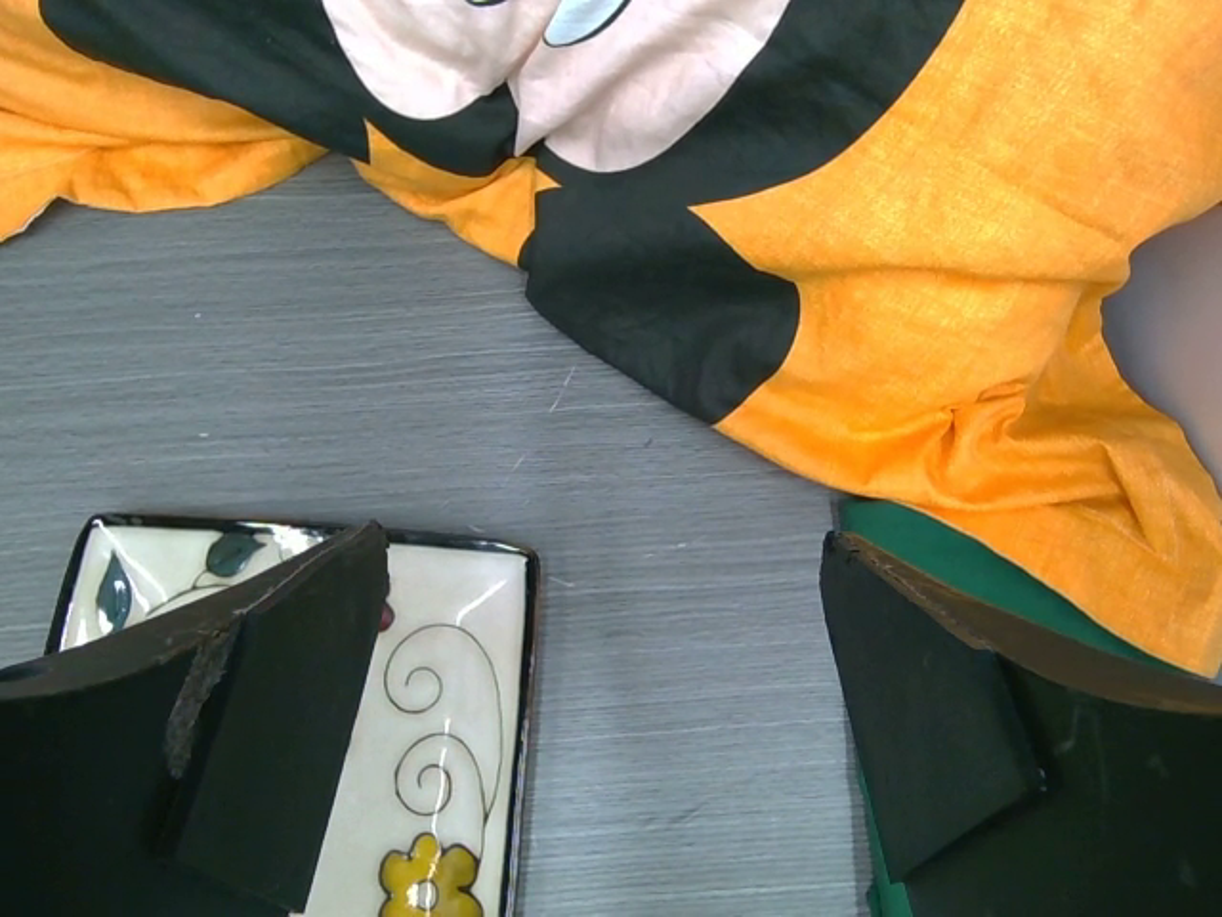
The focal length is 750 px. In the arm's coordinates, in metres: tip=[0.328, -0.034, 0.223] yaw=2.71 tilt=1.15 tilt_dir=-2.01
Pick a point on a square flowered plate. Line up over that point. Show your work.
Square flowered plate: pixel (426, 812)
Spot straight below the gripper: (604, 617)
Error right in the image ≈ -0.075 m
Error up in the image ≈ -0.083 m
Image right, in the arm's axes = (cos(yaw), sin(yaw)) = (cos(2.71), sin(2.71)) = (-0.908, 0.418)
Image up, in the arm's axes = (-sin(yaw), cos(yaw)) = (-0.418, -0.908)
Move = error right × image right + error up × image up = -0.075 × (-0.908, 0.418) + (-0.083) × (-0.418, -0.908) = (0.103, 0.044) m
New position = tip + move = (0.328, -0.034) + (0.103, 0.044) = (0.431, 0.010) m
Length of the move = √(0.103² + 0.044²) = 0.112 m
Lined up already (within 0.02 m)? 0.112 ≥ 0.02, so no
